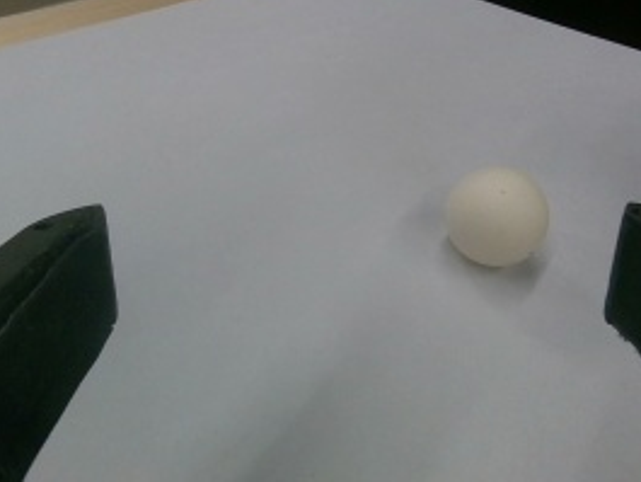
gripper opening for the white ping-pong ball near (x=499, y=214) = 3.8 cm
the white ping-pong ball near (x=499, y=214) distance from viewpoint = 19.6 cm
